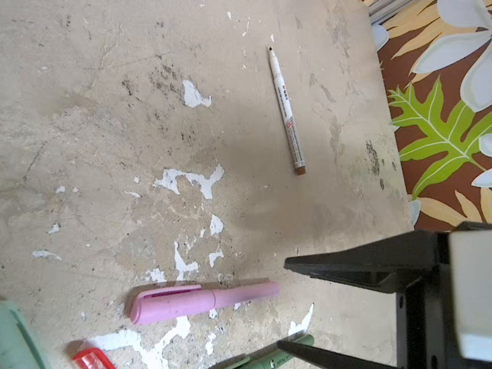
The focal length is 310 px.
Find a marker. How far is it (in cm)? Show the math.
Position in the image: (274, 60)
Endpoints: (271, 47), (301, 174)
Apparent size = sqrt((301 - 271)^2 + (174 - 47)^2) = 130 px
Actual size: about 13.2 cm
Depth = focal length * actual size / apparent size = 310 * 13.2 / 130 = 31.5 cm
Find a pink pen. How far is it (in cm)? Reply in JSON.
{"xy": [162, 303], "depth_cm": 18.3}
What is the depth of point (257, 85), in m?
0.313
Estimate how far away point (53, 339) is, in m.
0.150
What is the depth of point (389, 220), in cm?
52.1
